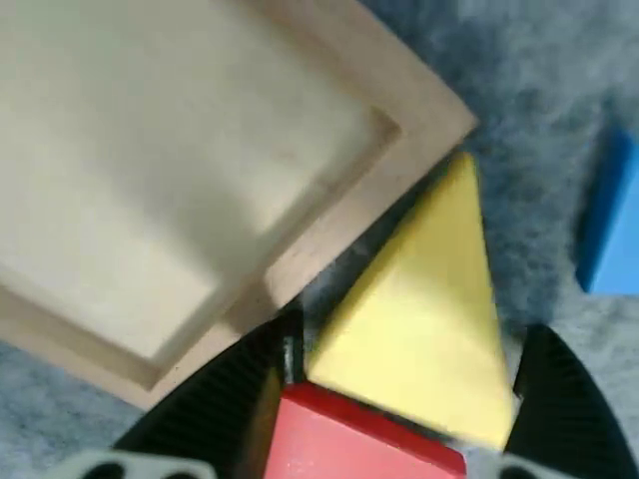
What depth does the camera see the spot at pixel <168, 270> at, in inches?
Somewhere near 4.4 in.
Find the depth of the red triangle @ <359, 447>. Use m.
Maybe 0.134 m.
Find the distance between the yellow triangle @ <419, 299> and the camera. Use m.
It's about 0.098 m away.
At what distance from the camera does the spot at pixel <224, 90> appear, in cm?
8.6 cm, roughly.
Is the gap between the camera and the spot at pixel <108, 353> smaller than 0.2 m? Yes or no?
Yes
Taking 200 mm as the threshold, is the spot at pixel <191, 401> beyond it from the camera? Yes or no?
No
